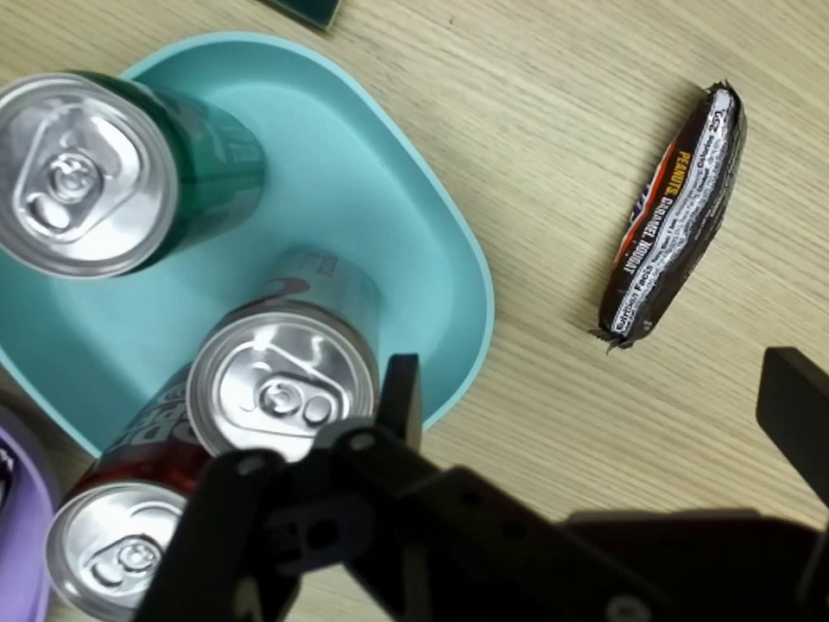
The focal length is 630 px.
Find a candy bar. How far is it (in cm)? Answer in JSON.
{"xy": [681, 219], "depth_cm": 27.3}
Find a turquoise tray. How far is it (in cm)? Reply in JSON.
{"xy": [423, 260], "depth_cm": 29.0}
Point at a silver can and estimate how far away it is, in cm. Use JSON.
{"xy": [285, 381], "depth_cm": 18.5}
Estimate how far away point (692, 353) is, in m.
0.32
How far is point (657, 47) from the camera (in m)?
0.28
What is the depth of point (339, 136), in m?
0.27
